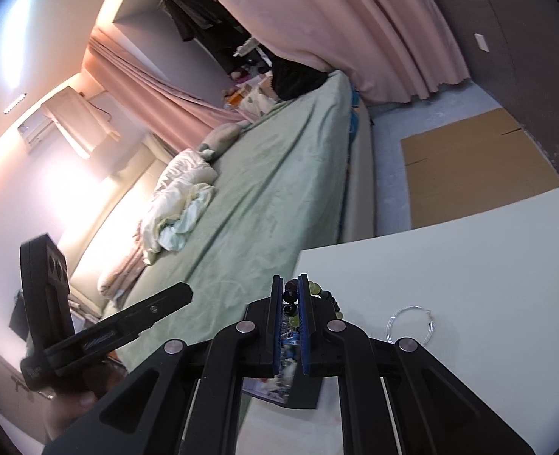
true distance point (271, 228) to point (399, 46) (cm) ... 132.6
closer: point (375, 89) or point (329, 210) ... point (329, 210)
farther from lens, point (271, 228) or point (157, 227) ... point (157, 227)
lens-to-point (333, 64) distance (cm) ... 117.9
